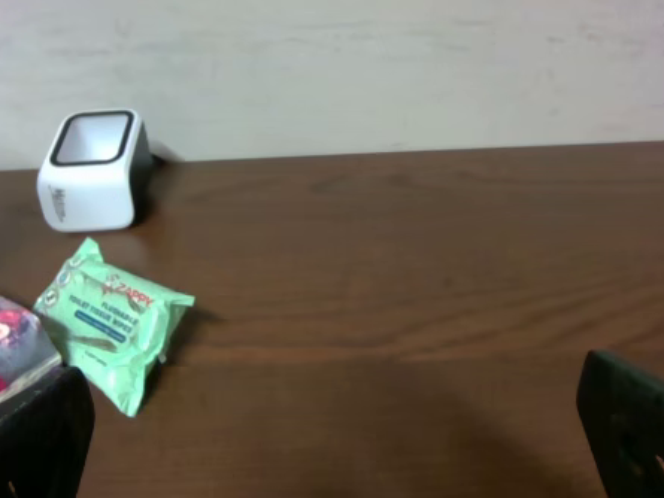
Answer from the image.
<question>gripper pushed 10 cm where it points... still short of the mint-green packet located at (x=111, y=312)? Return a boolean.</question>
<answer>True</answer>
<question>lateral offset of the mint-green packet located at (x=111, y=312) from the gripper fingers? Reply in plain English.</question>
<answer>The lateral shift required before the jaws line up with the mint-green packet located at (x=111, y=312) is 13.8 cm to the left.</answer>
